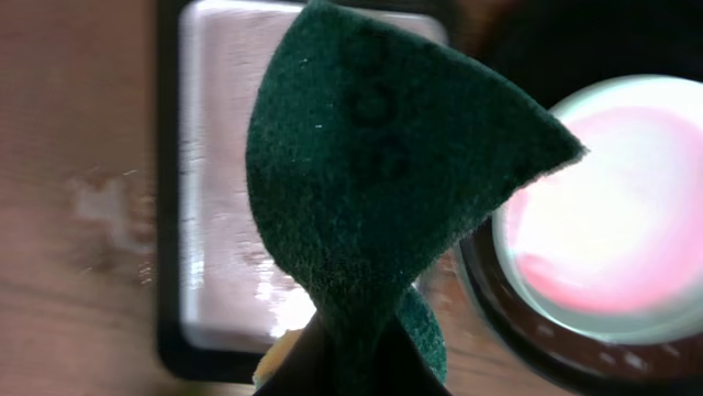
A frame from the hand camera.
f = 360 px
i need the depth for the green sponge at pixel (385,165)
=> 72 mm
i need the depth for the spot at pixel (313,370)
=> 61 mm
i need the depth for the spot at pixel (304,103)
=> 76 mm
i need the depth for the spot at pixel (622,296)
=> 281 mm
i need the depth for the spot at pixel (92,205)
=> 268 mm
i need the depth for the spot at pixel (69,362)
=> 290 mm
